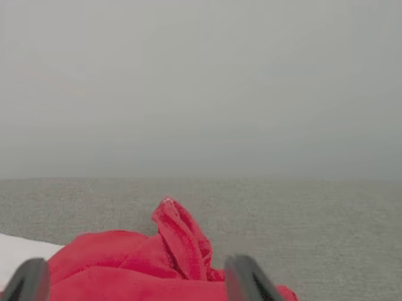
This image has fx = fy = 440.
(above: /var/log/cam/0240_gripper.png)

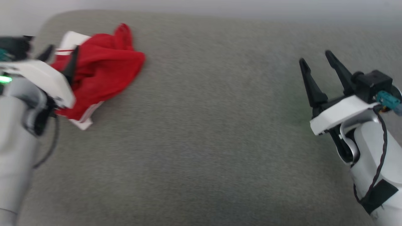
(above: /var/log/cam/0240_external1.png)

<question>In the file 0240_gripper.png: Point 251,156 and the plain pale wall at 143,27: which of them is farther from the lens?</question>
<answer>point 251,156</answer>
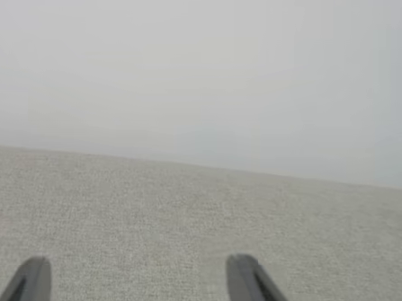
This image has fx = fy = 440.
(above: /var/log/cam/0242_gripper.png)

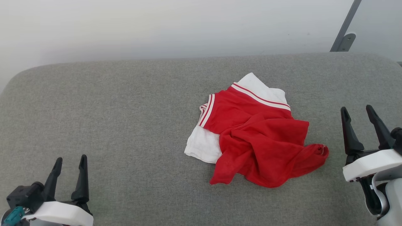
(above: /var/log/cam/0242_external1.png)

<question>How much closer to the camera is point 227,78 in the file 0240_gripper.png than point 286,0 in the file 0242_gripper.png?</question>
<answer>7.8 cm</answer>
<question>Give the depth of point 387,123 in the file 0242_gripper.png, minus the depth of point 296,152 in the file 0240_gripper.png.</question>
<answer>12.2 cm</answer>
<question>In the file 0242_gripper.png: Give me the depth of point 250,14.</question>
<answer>56.5 cm</answer>
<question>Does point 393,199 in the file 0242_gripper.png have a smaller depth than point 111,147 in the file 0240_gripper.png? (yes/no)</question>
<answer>yes</answer>
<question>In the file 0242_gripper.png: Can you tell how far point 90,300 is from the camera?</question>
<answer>25.4 cm</answer>
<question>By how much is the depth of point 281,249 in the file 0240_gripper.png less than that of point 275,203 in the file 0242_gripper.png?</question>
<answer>6.2 cm</answer>
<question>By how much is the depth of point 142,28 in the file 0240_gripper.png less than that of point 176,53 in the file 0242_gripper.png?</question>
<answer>11.3 cm</answer>
